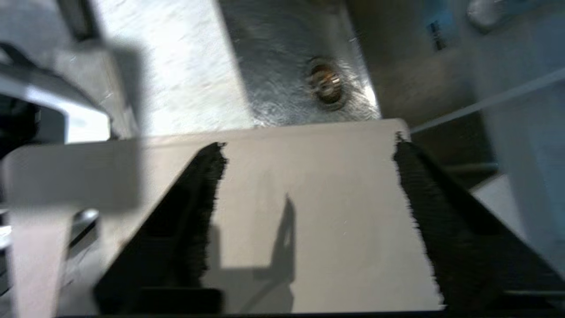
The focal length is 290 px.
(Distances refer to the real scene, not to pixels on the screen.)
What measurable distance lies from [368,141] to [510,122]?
0.298 meters

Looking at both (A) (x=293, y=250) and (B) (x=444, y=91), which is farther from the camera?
(B) (x=444, y=91)

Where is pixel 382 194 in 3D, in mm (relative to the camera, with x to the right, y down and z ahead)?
(115, 39, 328)

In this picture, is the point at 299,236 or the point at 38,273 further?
the point at 299,236

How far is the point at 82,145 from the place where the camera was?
21.2 cm

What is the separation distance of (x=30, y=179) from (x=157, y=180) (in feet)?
0.266

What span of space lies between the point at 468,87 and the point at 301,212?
1.251 feet

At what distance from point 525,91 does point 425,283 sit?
1.161 feet

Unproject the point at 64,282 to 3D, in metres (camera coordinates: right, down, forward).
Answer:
(-0.150, 0.084, 0.195)

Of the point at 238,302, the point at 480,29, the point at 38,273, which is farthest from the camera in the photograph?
the point at 480,29

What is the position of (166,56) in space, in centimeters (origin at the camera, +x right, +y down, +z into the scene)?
(-10.5, -9.4, 25.7)

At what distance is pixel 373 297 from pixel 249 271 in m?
0.144

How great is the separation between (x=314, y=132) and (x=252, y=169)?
0.080 metres

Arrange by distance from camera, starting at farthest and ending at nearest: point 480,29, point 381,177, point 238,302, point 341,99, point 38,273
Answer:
point 341,99
point 480,29
point 381,177
point 238,302
point 38,273

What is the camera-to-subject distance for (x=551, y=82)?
17.47 inches

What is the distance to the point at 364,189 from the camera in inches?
12.55

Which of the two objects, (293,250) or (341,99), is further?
(341,99)

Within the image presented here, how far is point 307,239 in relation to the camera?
0.930 feet

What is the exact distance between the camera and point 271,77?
19.94 inches

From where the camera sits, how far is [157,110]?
0.811 feet

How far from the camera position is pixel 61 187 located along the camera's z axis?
0.661ft

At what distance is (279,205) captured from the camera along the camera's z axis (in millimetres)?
277

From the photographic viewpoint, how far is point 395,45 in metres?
0.555
